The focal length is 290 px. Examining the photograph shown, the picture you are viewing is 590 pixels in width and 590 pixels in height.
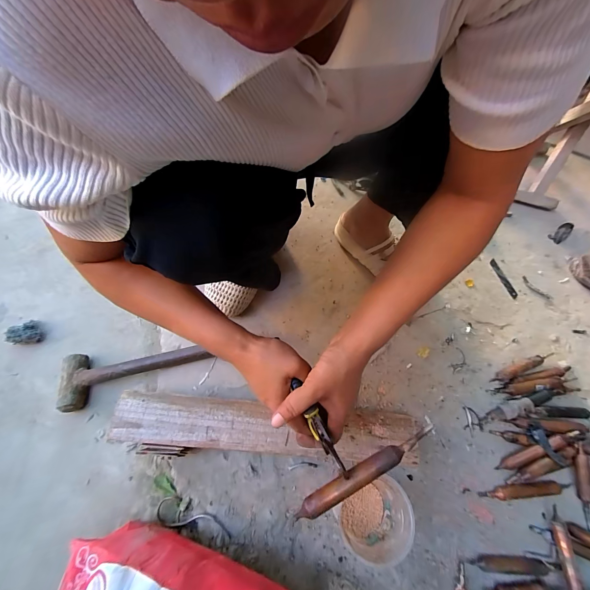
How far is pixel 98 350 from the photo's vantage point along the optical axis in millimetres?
579

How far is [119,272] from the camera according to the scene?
0.314m

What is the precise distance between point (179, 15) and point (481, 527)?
26.60 inches

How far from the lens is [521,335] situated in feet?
1.894

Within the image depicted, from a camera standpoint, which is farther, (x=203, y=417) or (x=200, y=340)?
(x=203, y=417)

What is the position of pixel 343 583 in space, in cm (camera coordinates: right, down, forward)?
(6.7, 40.3, 40.8)

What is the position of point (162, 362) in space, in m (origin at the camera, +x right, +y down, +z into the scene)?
(-0.239, 0.121, 0.522)

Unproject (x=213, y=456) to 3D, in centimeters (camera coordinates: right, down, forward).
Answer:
(-13.1, 26.1, 47.0)

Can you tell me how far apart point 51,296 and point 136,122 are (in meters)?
0.667

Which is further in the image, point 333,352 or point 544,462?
point 544,462

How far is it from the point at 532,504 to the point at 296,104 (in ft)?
2.155

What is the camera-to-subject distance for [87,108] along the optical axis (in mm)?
139

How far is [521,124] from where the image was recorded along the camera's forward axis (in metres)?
0.208

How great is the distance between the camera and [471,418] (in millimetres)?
509

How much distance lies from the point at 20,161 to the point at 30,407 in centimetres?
56.0

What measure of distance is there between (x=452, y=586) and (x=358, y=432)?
0.788 feet

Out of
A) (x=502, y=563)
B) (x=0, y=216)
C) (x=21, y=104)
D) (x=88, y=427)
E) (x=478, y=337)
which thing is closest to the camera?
(x=21, y=104)

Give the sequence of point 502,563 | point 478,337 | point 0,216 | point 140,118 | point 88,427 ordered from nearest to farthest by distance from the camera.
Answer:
point 140,118
point 502,563
point 88,427
point 478,337
point 0,216

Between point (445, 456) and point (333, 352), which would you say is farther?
point (445, 456)

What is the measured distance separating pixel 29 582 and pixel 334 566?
1.461 ft

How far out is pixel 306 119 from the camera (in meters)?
0.226

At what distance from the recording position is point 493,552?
43.2 cm

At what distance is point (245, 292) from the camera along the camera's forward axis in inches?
22.39
